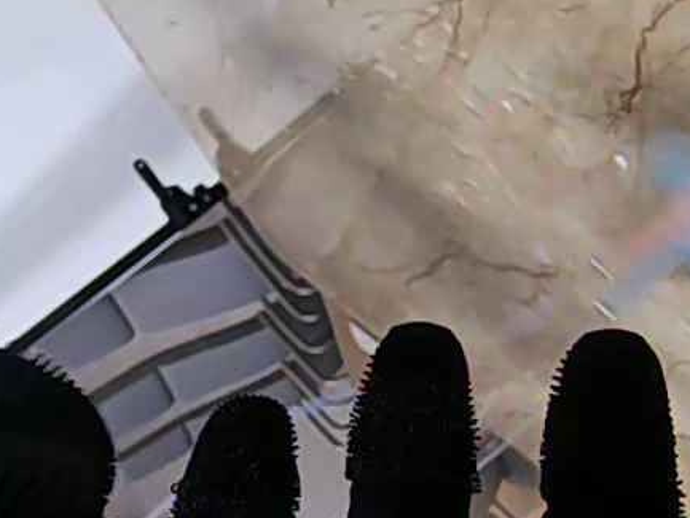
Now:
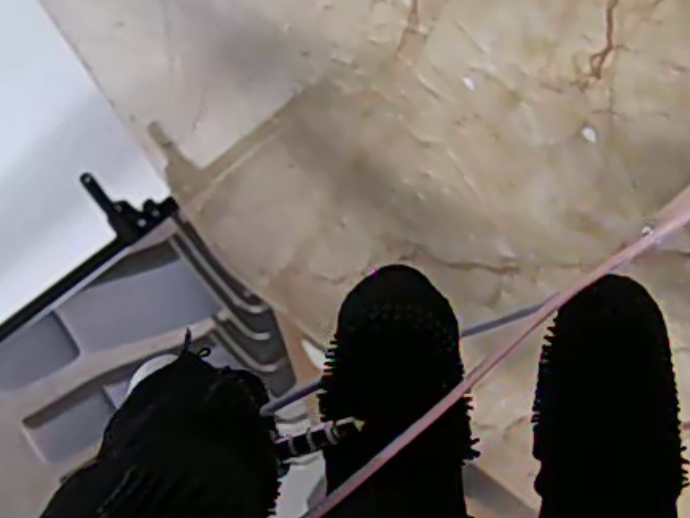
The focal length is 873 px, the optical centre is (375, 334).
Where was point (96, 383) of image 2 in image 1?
[150, 363]
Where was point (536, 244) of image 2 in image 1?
[572, 254]
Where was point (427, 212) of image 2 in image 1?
[469, 217]
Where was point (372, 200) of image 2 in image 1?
[415, 201]
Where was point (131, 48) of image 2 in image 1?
[184, 47]
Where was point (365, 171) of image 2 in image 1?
[409, 175]
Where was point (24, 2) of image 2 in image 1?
out of view
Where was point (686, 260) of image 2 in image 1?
out of view
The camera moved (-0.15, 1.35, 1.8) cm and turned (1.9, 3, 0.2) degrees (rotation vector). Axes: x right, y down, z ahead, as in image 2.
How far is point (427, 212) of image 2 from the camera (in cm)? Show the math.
Match in image 1: (469, 217)
Lens distortion: small
Without the rotation = (469, 217) rotated by (-1.9, -3, -0.2) degrees = (422, 247)
Disparity in y = 247 - 212 = 35 px
Pixels from centre = 247 - 334 = -87 px
Depth = (focal length * move down - pixels from centre * move ahead) / disparity = (873 * 1.35 - (-87) * 1.8) / 35 = (1178.55 - (-156.6)) / 35 = 1335.15 / 35 = 38.1 cm
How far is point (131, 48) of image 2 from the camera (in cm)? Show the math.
Match in image 1: (184, 47)
Lens distortion: small
Without the rotation = (184, 47) rotated by (-1.9, -3, -0.2) degrees = (137, 76)
Disparity in y = 76 - 48 = 28 px
Pixels from centre = 76 - 334 = -258 px
Depth = (focal length * move down - pixels from centre * move ahead) / disparity = (873 * 1.35 - (-258) * 1.8) / 28 = (1178.55 - (-464.4)) / 28 = 1642.95 / 28 = 58.7 cm
